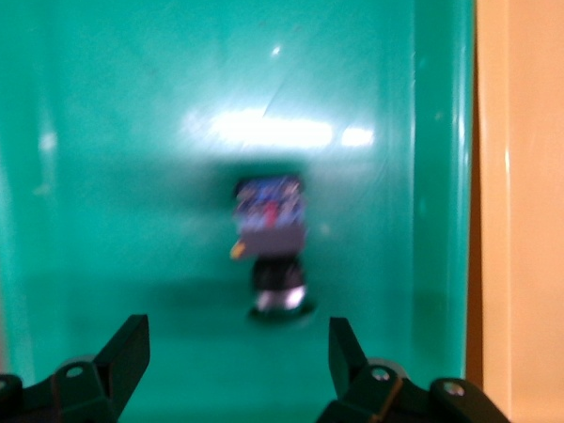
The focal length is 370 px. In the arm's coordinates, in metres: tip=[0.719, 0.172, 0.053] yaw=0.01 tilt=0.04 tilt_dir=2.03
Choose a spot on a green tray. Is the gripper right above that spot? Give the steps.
Green tray: at (130, 93)
Spot straight below the gripper: (248, 292)
Error right in the image ≈ -0.064 m
Error up in the image ≈ 0.117 m
Image right, in the arm's axes = (cos(yaw), sin(yaw)) = (cos(0.01), sin(0.01)) = (1.000, 0.010)
Image up, in the arm's axes = (-sin(yaw), cos(yaw)) = (-0.010, 1.000)
Move = error right * image right + error up * image up = -0.064 * (1.000, 0.010) + 0.117 * (-0.010, 1.000) = (-0.065, 0.116) m
New position = tip + move = (0.719, 0.172) + (-0.065, 0.116) = (0.654, 0.288) m
Length of the move = sqrt((-0.065)^2 + 0.116^2) = 0.133 m
Lined up (within 0.02 m)? 0.133 >= 0.02, so no
